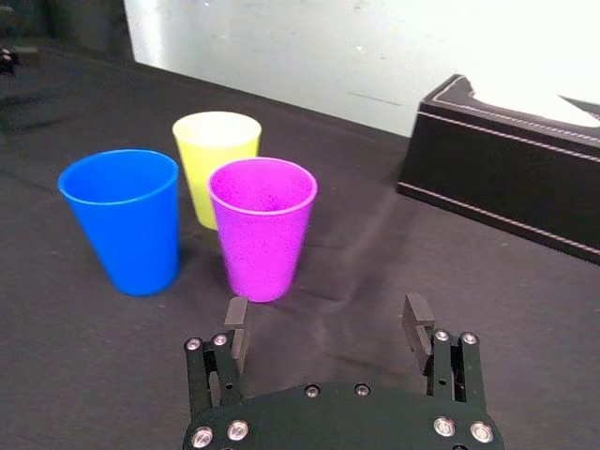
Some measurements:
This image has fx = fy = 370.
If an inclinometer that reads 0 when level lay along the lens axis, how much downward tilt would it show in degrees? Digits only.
37

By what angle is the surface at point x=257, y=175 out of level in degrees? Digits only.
83

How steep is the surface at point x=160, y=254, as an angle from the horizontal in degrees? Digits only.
82

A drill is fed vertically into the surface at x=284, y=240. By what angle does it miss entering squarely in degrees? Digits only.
82

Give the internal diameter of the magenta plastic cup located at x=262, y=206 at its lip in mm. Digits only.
61

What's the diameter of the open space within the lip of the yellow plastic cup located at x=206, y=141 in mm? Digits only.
58

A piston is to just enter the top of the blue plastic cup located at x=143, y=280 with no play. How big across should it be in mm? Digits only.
62

